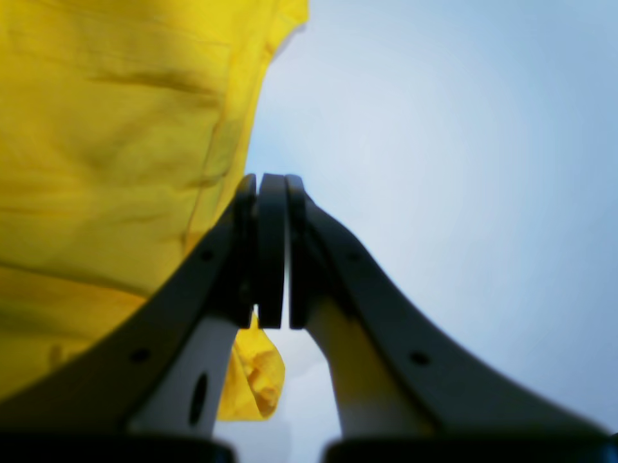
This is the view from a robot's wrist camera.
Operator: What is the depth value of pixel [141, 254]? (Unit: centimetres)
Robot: 15.9 centimetres
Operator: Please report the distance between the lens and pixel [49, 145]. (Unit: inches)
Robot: 5.9 inches
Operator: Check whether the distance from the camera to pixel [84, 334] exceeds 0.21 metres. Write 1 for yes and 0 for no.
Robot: 0
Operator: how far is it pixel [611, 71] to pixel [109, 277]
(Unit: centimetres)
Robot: 32.7 centimetres
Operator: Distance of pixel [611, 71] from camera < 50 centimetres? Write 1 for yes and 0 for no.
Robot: 1
